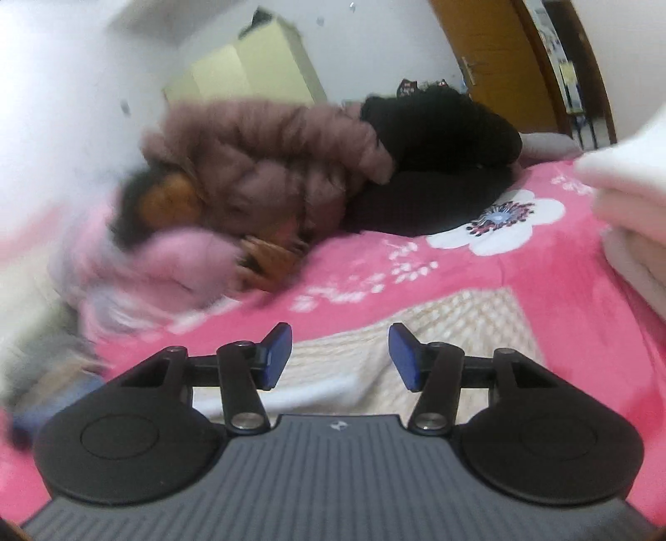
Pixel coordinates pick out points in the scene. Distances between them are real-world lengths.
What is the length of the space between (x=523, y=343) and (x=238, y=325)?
0.400m

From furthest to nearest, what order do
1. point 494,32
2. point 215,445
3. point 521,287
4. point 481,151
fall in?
point 494,32 > point 481,151 > point 521,287 > point 215,445

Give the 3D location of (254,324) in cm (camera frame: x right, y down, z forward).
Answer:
(-12.8, 8.8, 44.3)

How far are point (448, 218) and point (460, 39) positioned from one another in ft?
5.275

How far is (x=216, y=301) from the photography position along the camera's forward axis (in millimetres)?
632

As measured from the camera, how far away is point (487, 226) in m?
0.419

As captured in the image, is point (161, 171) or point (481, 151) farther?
point (161, 171)

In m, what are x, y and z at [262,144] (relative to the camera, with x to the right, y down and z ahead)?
(-0.165, -0.252, 0.602)

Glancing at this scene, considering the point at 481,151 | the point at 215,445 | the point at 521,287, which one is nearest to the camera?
the point at 215,445

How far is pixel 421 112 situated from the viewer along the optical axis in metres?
0.482

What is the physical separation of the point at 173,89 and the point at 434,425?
2.618m

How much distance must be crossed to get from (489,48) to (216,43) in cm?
211.7

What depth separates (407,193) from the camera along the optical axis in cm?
53.1

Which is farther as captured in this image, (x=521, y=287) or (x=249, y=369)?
(x=521, y=287)

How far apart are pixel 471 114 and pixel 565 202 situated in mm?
210

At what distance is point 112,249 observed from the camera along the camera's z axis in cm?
58.1

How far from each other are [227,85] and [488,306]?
218.8 cm

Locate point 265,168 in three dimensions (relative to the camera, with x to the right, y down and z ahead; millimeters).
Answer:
(-158, -203, 617)

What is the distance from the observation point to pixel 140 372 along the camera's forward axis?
6.7 centimetres

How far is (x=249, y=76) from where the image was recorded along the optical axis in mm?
1725

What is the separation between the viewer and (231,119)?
576 millimetres

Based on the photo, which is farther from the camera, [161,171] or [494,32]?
[494,32]

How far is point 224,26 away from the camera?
1.896m
